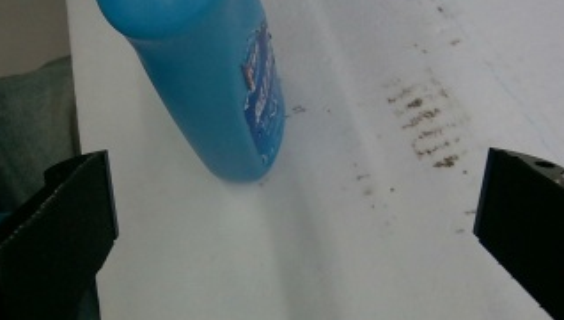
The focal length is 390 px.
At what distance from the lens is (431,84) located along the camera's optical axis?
0.906 feet

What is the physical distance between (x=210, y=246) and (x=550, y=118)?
0.23 meters

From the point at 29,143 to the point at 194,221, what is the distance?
23.7cm

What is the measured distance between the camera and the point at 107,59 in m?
0.31

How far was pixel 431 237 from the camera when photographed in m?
0.24

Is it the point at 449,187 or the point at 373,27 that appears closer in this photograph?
the point at 449,187

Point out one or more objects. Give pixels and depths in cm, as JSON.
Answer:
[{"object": "bottle", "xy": [199, 43], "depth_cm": 13.1}]

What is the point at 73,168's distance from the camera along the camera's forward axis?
0.08 m

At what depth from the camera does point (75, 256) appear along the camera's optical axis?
78 millimetres

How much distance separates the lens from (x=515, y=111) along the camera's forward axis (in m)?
0.27

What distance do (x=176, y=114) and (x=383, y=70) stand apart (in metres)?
0.17

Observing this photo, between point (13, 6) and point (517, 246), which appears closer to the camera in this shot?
point (517, 246)

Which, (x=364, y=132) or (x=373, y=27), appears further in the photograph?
(x=373, y=27)

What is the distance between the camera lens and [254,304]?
0.23 metres

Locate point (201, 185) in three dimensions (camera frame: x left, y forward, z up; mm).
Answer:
(56, 261, -17)

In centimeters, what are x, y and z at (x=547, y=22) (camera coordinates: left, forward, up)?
(-19.1, 28.7, 10.0)

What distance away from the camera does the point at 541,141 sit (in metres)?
0.26

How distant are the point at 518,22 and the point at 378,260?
20.5 cm
